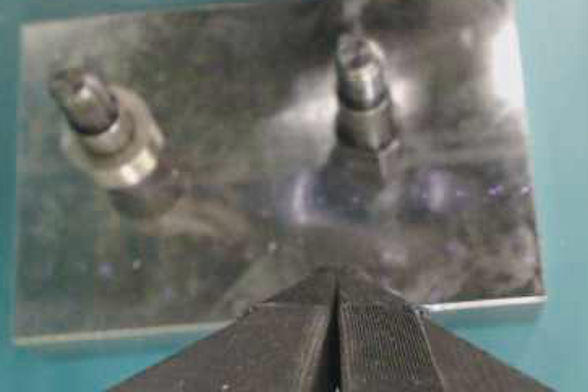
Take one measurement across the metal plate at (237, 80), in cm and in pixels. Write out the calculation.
Actual size: about 14.8 cm
Edge pixels: (18, 185), (526, 141)
Size in the image = sqrt((526 - 18)^2 + (185 - 141)^2) = 510 px
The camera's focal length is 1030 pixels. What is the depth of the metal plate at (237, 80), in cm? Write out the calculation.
Depth = focal length * actual size / size in the image = 1030 * 14.8 / 510 = 29.9 cm
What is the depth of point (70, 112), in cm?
25.2
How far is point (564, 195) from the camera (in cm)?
31.0
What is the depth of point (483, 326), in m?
0.300
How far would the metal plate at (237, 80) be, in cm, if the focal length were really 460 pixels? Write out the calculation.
Depth = focal length * actual size / size in the image = 460 * 14.8 / 510 = 13.3 cm
